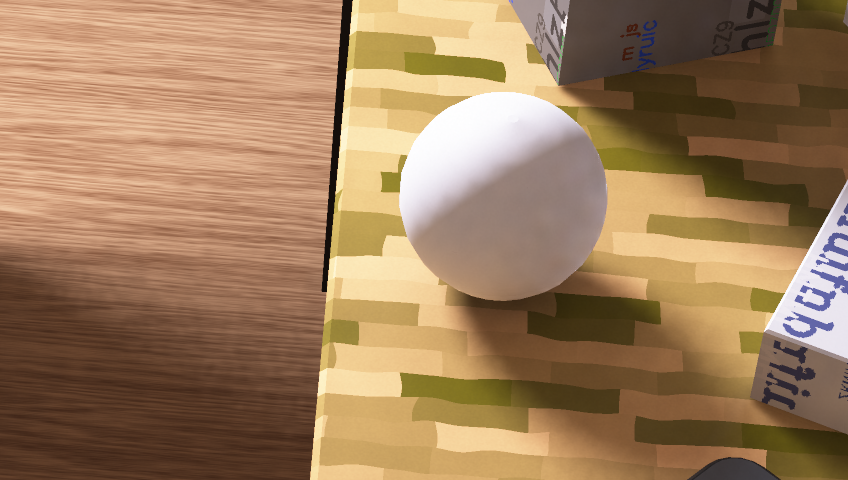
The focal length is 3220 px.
- depth of the ball at <503, 196>
- roughly 0.85 m
- i need the depth for pixel <424, 259>
- roughly 0.87 m
- i need the depth for pixel <685, 220>
- roughly 0.92 m
- What margin of depth does pixel <324, 202> have over pixel <710, 123>?
- roughly 0.93 m
- How far is pixel <237, 141> from me, looking through this camera?
- roughly 1.91 m
